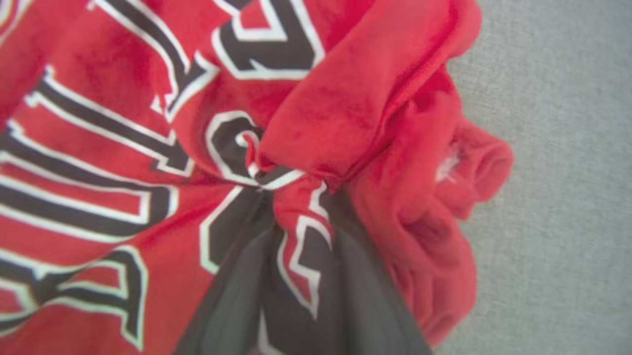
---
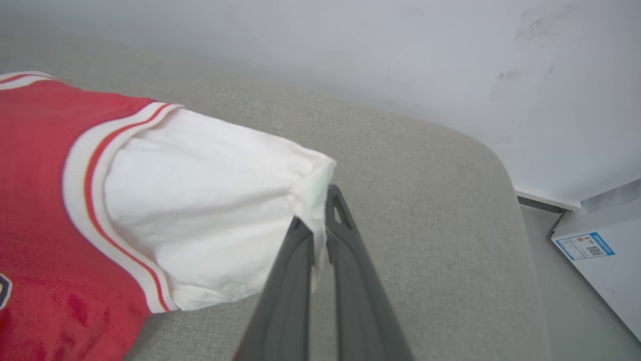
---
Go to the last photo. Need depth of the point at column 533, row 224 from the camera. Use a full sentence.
The depth at the point at column 533, row 224 is 737mm.
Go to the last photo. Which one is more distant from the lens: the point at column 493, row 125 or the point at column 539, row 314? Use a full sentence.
For the point at column 493, row 125 versus the point at column 539, row 314, the deeper object is the point at column 493, row 125.
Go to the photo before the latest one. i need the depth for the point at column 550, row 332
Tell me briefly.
The depth of the point at column 550, row 332 is 94mm.
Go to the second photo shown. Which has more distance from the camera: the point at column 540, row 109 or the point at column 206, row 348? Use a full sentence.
Seen from the camera, of the point at column 206, row 348 and the point at column 540, row 109 the further one is the point at column 540, row 109.
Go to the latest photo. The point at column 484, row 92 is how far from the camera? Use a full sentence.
Seen from the camera, the point at column 484, row 92 lies at a depth of 457mm.
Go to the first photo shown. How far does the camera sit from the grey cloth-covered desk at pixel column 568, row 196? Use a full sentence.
Along the camera's viewing axis, the grey cloth-covered desk at pixel column 568, row 196 is 91mm out.
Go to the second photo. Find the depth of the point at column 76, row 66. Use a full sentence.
The distance from the camera to the point at column 76, row 66 is 277mm.
